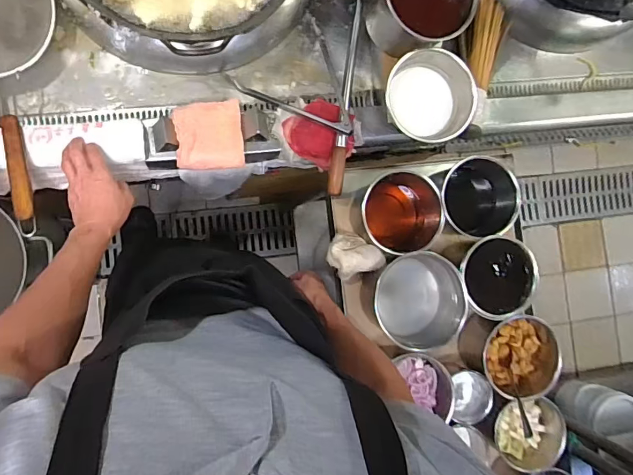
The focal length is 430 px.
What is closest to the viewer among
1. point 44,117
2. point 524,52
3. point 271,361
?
point 271,361

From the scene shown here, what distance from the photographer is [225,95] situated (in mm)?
838

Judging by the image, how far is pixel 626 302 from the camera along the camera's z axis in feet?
6.069

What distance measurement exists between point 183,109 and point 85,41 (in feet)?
0.841

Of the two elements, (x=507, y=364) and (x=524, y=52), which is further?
(x=524, y=52)

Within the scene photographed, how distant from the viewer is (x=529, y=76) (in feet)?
3.229

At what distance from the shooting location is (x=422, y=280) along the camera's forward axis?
86.9 centimetres

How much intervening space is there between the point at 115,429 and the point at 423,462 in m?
0.208

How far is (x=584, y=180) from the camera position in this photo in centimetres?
185.0

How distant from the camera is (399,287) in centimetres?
85.5

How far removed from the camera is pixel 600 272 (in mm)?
1823

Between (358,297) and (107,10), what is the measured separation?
690 millimetres

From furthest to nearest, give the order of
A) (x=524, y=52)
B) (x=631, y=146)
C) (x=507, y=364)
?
(x=631, y=146), (x=524, y=52), (x=507, y=364)

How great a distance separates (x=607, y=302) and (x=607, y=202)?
39.6 cm

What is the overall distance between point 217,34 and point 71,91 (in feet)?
1.052

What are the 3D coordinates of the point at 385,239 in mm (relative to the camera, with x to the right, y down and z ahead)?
(130, 1, 851)

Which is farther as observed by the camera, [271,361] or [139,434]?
[271,361]

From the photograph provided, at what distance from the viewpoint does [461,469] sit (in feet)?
1.056

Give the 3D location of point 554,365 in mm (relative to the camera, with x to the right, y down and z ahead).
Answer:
(440, 238, 874)

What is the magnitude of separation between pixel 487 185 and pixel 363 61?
362mm

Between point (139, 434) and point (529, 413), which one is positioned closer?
point (139, 434)

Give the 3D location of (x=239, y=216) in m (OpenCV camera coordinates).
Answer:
(-0.288, -0.078, 1.541)

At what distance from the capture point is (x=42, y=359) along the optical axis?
1.424 ft
